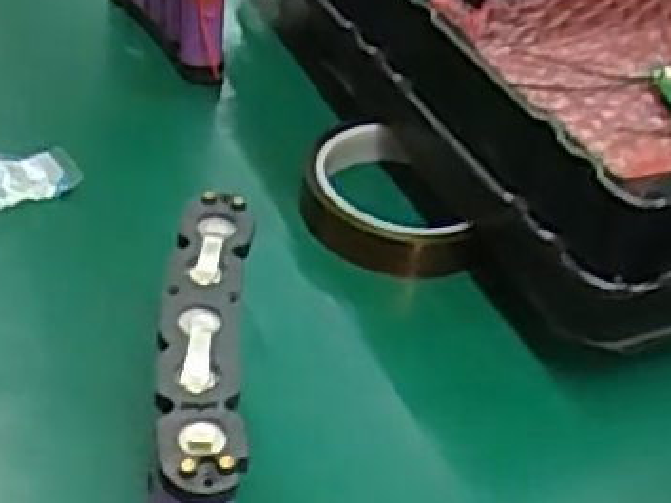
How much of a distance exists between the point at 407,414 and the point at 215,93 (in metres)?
0.23

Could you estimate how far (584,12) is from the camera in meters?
0.54

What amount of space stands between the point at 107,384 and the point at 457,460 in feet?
0.43

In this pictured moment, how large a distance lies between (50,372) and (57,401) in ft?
0.05

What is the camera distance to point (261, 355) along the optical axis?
42.4 centimetres

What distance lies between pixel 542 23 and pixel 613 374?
0.18 metres

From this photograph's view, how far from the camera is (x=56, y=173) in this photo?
1.628ft

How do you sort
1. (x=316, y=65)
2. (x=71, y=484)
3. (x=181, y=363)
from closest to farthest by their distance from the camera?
1. (x=181, y=363)
2. (x=71, y=484)
3. (x=316, y=65)

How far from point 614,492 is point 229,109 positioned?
27.4 cm

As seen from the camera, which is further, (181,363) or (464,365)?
(464,365)

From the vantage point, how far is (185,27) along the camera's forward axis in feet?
1.88

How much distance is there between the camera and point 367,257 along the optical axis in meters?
0.49

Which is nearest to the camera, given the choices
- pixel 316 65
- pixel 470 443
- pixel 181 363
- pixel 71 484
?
pixel 181 363

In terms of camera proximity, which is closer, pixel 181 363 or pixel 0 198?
pixel 181 363

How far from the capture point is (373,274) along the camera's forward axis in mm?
486

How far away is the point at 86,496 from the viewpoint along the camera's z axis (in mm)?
372

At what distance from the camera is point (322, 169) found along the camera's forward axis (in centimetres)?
50.3

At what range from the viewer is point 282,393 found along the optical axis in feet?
1.37

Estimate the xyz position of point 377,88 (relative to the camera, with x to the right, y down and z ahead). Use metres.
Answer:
(0.020, -0.080, 0.534)

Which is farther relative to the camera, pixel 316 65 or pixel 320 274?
pixel 316 65

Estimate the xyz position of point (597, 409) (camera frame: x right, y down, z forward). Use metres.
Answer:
(0.103, 0.062, 0.434)

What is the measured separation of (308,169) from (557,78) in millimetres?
126

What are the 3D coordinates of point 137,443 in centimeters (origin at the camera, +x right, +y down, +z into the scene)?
(-6.9, 6.7, 38.3)
